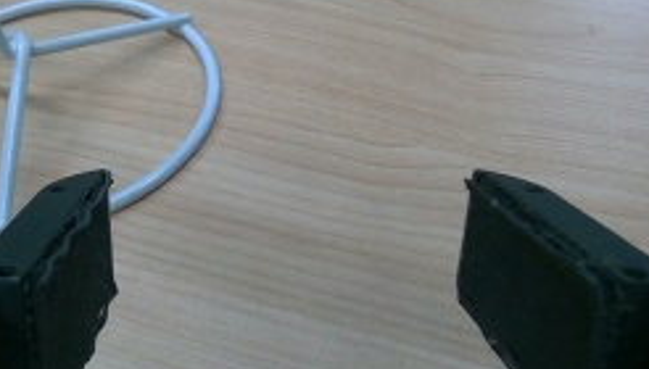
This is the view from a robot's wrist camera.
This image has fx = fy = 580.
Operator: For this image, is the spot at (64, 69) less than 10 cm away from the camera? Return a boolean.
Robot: False
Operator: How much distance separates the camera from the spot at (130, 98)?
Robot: 21.8 cm.
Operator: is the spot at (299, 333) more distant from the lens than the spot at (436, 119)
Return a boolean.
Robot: False
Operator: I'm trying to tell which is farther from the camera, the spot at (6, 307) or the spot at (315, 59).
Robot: The spot at (315, 59).
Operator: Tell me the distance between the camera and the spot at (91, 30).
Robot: 24.5 cm.
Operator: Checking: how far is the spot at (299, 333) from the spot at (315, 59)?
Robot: 12.2 cm.
